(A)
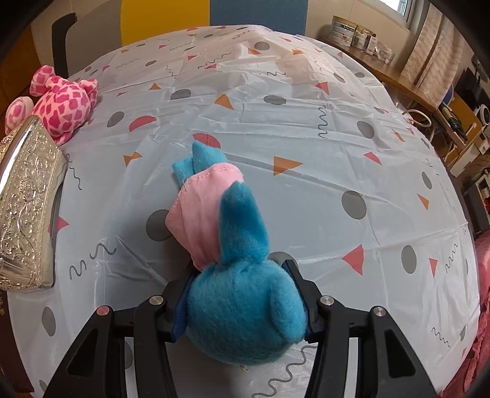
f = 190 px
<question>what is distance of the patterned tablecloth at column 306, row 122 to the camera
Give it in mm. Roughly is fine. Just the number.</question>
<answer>204</answer>
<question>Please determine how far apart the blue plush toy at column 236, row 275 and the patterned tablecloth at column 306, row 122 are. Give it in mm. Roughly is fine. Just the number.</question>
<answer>206</answer>
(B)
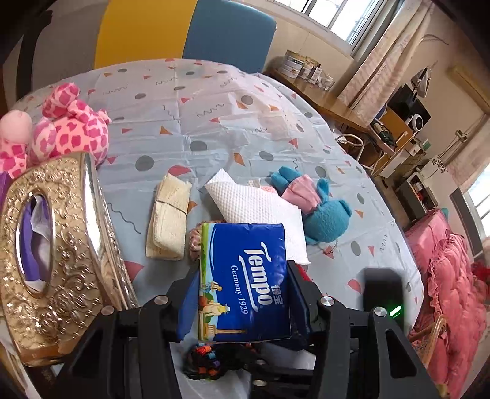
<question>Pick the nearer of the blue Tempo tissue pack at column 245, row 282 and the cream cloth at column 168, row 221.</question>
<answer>blue Tempo tissue pack</answer>
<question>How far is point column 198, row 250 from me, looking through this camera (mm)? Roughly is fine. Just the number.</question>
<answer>201</answer>
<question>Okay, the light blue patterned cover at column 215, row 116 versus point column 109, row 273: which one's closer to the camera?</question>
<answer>point column 109, row 273</answer>
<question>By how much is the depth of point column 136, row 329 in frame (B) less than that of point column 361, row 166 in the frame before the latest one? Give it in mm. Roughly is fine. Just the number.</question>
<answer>123</answer>
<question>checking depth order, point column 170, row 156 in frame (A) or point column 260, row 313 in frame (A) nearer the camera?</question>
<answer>point column 260, row 313 in frame (A)</answer>
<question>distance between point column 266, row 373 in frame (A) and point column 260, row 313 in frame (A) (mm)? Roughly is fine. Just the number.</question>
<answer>80</answer>
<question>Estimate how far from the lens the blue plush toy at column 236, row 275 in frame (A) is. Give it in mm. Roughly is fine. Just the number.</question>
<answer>78</answer>
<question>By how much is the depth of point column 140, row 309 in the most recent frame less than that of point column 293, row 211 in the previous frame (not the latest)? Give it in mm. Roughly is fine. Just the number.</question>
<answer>87</answer>
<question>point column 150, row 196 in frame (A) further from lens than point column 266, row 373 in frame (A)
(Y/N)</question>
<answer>Y.</answer>
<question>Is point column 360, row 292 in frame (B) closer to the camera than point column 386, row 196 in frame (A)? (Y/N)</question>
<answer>N.</answer>
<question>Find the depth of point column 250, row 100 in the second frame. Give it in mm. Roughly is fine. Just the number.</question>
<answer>399</answer>
